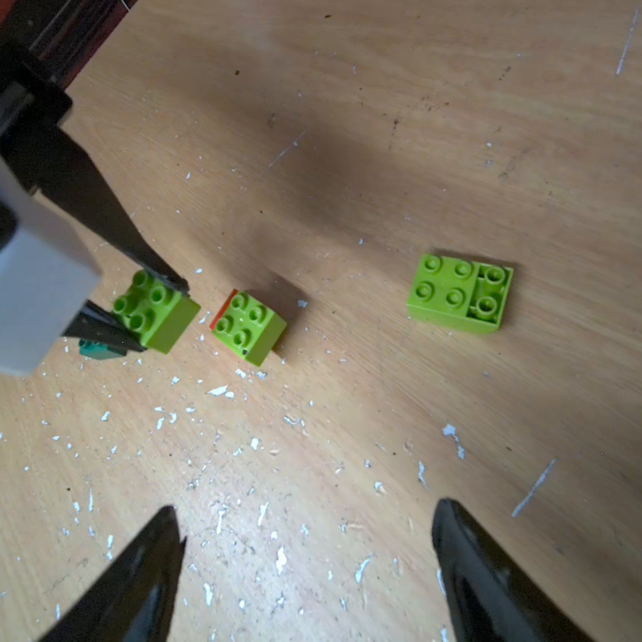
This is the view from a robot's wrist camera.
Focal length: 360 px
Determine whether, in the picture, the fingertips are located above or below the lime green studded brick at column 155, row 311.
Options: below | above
below
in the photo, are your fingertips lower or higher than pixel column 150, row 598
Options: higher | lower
higher
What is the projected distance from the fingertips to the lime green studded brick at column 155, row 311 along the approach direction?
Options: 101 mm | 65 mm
101 mm
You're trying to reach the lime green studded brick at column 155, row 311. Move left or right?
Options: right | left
left
